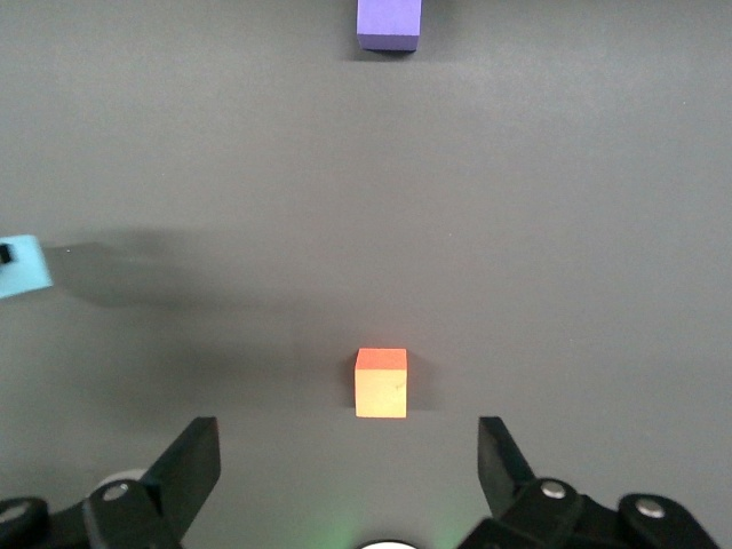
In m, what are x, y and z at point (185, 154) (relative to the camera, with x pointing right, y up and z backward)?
(-0.219, 0.145, -0.527)

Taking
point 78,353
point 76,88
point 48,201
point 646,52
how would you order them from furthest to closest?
point 78,353, point 48,201, point 76,88, point 646,52

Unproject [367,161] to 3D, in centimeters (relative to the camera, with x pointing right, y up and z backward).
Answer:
(-0.2, 13.3, -51.6)

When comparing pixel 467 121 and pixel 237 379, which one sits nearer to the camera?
pixel 467 121

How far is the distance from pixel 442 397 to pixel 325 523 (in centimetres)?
26.2

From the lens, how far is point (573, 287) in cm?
53.5

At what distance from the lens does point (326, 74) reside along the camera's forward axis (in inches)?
19.55

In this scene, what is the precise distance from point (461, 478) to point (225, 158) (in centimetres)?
52.0

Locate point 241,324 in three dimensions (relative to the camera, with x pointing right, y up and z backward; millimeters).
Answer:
(-165, -62, -573)

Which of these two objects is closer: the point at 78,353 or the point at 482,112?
the point at 482,112

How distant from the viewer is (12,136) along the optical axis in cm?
53.5

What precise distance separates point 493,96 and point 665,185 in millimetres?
222

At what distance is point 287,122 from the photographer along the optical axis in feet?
1.678

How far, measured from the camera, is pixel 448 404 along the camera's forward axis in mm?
581

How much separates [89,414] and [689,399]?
2.641ft

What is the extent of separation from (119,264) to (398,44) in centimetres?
43.2

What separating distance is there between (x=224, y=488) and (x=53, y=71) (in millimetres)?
584

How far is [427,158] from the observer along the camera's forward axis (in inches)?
20.12

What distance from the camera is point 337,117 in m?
0.507

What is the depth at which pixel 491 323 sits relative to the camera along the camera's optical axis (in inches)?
21.72

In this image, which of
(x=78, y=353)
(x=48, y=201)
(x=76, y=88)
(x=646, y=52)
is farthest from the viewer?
(x=78, y=353)

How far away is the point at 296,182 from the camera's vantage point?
527 millimetres

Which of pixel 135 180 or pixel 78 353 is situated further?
pixel 78 353
